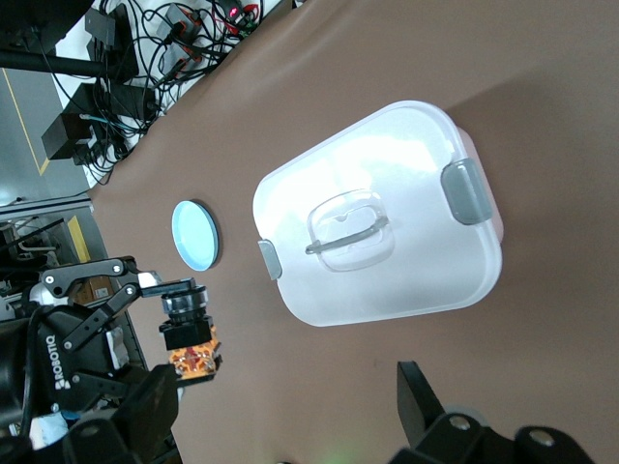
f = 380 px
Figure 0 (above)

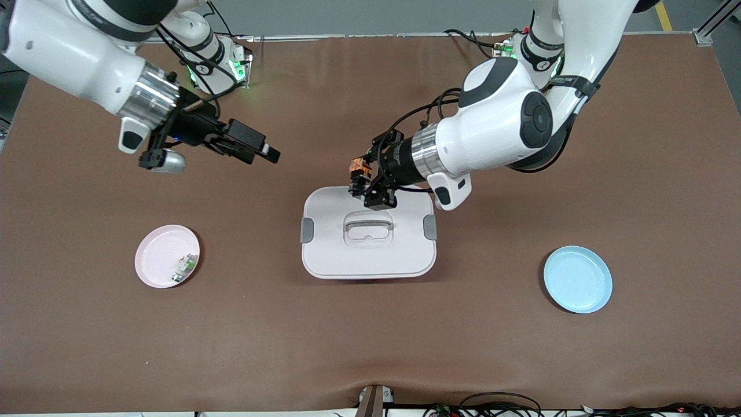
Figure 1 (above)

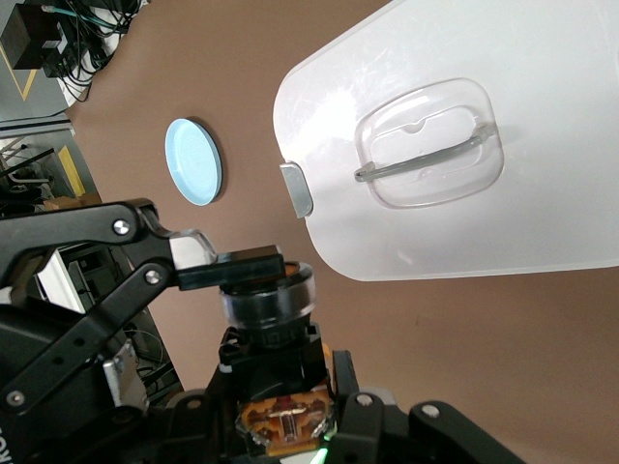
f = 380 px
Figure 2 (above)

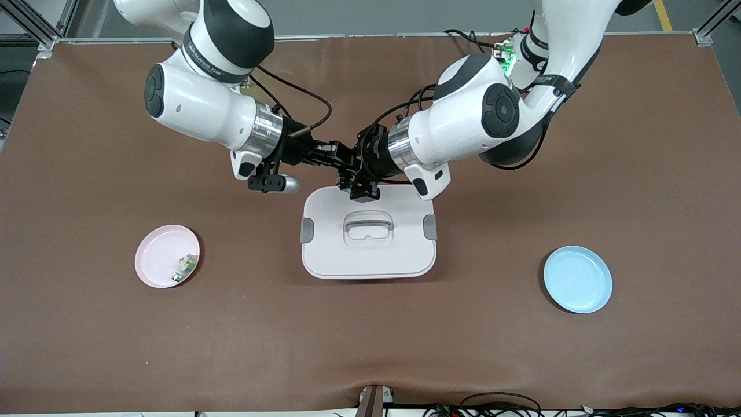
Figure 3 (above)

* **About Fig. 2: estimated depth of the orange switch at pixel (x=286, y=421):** 13.3 centimetres.
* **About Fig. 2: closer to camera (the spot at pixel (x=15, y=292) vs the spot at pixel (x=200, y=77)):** The spot at pixel (x=15, y=292).
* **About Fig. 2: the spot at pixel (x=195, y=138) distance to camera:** 77.5 centimetres.
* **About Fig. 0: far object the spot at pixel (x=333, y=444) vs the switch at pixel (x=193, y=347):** The spot at pixel (x=333, y=444).
